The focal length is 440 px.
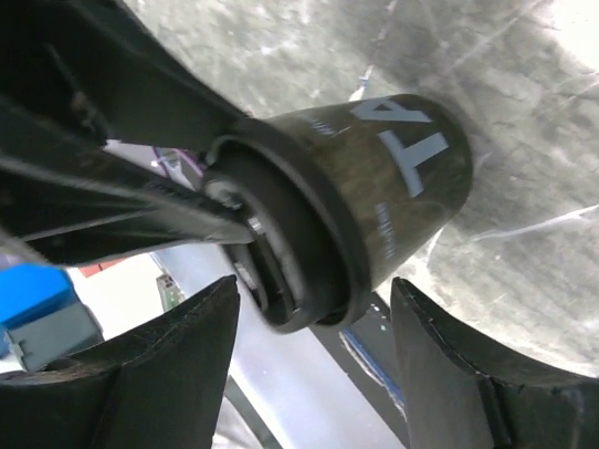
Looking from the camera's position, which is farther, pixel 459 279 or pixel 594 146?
pixel 459 279

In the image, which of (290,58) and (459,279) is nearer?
(459,279)

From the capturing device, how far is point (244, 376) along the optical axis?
0.750 m

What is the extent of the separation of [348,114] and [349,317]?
76mm

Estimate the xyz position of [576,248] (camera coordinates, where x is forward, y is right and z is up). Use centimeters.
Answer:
(17.4, 11.7, -1.0)

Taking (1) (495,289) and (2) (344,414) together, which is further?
(2) (344,414)

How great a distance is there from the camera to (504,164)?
18.6 centimetres

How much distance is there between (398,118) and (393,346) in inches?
8.02

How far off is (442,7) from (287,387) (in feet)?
1.683

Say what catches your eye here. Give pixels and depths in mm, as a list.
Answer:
- cup (397, 181): 155 mm

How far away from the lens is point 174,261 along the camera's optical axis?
0.774m

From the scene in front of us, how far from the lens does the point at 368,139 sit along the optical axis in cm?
15.6

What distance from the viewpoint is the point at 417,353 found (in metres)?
0.102

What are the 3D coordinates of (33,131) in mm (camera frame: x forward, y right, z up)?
(128, -75, 26)

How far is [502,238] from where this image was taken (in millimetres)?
203

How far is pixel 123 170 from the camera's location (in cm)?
14.2

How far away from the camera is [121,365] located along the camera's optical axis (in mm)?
77

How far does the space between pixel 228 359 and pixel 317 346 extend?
1.008 feet
